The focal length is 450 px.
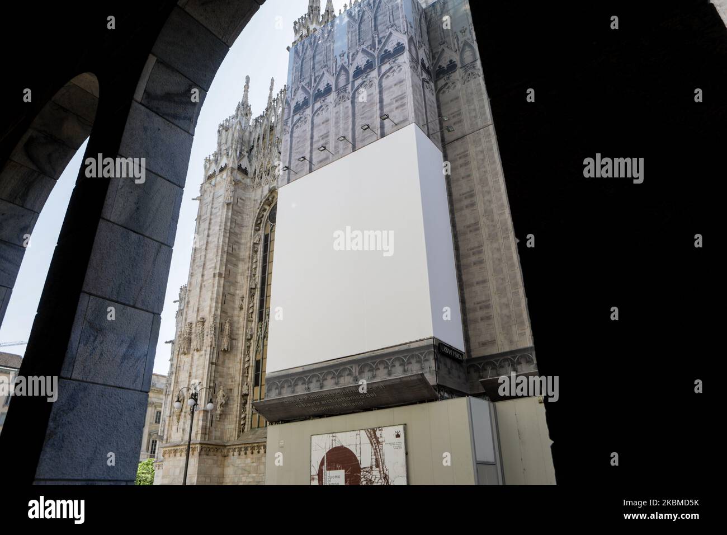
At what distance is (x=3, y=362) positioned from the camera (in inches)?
176

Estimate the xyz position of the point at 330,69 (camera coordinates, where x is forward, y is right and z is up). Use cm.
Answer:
(1855, -136, 809)

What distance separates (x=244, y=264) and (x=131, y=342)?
19734 millimetres

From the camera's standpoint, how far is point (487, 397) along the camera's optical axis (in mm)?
12539

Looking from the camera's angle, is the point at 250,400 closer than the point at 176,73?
No

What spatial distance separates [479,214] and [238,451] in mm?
12392

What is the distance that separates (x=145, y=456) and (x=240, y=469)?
24.2 metres

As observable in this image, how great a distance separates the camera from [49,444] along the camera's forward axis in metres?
2.07

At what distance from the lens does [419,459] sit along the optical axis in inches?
414

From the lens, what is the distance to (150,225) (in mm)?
2822

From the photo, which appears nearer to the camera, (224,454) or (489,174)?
(489,174)

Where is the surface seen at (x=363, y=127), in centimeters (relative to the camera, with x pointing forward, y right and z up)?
(1556, 1, 479)

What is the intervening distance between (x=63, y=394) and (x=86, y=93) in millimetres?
2694

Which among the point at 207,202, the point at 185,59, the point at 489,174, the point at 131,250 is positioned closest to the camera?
the point at 131,250

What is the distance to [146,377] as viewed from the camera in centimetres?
255

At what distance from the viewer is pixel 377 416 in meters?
11.7

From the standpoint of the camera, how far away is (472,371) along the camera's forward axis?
12.9 metres

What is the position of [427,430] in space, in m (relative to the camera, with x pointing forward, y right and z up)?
(10.80, 1.53, -3.88)

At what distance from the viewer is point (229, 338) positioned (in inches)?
773

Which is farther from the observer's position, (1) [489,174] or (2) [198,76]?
(1) [489,174]

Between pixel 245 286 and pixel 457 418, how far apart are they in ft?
43.6

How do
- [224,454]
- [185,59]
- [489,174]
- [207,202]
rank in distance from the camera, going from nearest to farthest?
1. [185,59]
2. [489,174]
3. [224,454]
4. [207,202]

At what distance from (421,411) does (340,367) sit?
9.29ft
